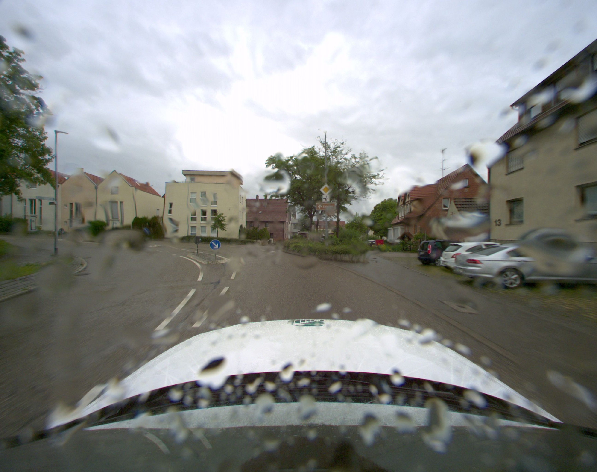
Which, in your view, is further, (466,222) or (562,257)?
(466,222)

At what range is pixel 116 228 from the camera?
3632 centimetres

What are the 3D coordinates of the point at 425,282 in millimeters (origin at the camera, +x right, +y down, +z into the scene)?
(4285, 1629, 7767)

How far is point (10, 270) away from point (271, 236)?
4352 cm

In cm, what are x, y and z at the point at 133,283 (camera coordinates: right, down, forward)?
(-571, 164, 756)

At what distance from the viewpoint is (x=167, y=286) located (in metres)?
7.06

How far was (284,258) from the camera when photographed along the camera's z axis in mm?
13945

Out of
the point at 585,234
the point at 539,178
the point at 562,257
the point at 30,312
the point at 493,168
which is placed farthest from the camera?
the point at 493,168

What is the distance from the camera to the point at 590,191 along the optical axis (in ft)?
29.1

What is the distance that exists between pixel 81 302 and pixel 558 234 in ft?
56.3

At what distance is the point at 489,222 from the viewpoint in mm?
14183

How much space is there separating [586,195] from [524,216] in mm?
2680

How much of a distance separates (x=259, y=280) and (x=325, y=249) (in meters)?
6.57

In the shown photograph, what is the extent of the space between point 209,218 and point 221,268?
98.0 ft

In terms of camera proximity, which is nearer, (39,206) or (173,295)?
(173,295)

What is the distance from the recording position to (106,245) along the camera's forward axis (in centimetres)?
2337

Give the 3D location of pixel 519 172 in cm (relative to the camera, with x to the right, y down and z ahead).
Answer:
(1160, -326, 1195)

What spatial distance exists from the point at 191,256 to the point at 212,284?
9144mm

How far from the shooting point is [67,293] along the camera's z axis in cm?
628

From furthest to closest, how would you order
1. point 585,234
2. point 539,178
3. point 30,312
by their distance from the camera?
1. point 539,178
2. point 585,234
3. point 30,312

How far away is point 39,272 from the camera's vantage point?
26.8ft

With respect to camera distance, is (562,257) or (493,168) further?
(493,168)

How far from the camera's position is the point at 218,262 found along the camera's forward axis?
1243 cm
